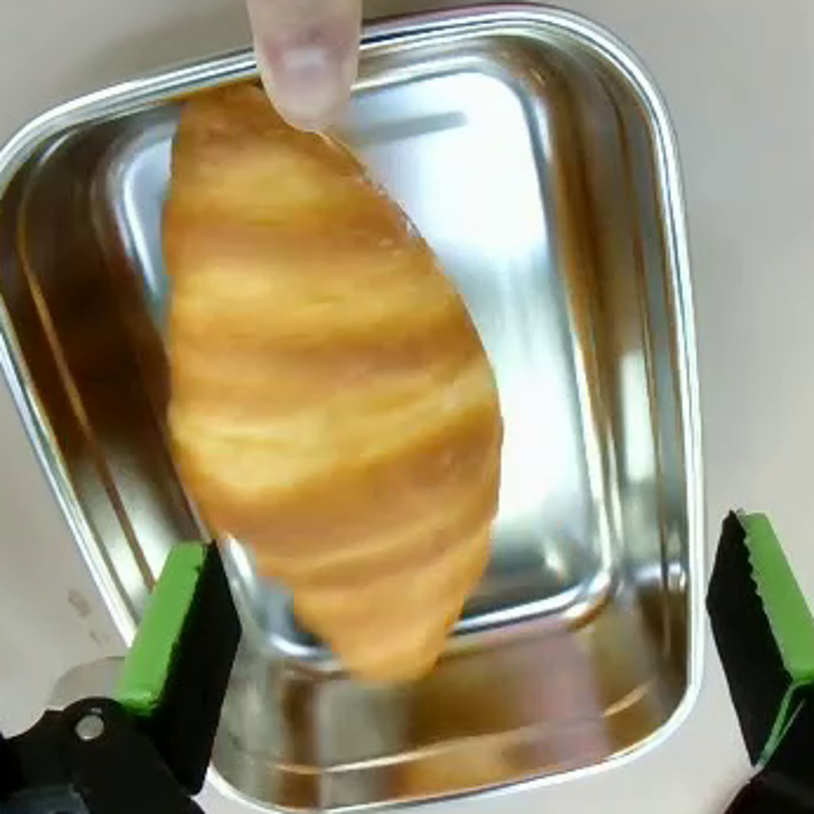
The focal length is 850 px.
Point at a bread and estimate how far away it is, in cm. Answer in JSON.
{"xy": [337, 408], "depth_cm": 15.7}
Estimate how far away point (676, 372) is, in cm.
16.0
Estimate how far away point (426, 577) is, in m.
0.174
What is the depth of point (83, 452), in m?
0.167
